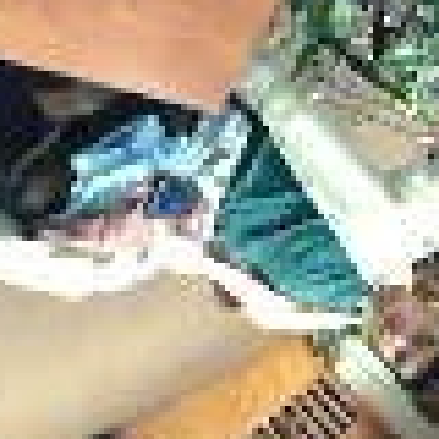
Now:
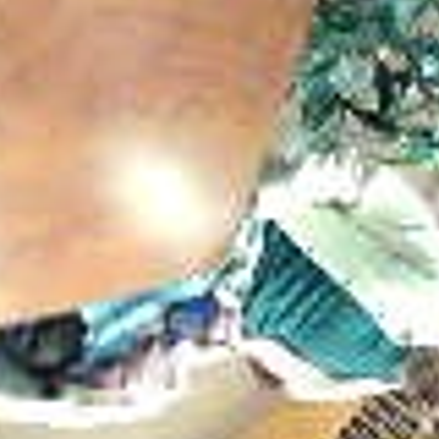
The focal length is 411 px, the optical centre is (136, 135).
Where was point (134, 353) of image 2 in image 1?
[117, 209]
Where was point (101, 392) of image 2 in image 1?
[79, 242]
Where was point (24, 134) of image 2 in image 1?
out of view
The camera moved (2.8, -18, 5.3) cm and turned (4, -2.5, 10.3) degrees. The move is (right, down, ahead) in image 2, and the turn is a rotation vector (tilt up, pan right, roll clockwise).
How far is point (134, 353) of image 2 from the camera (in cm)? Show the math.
Match in image 1: (117, 209)
Lens distortion: too large to triangulate
Depth by eye ≈ 61.4 cm
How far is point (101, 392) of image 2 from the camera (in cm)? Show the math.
Match in image 1: (79, 242)
Lens distortion: too large to triangulate
Depth by eye ≈ 59.0 cm
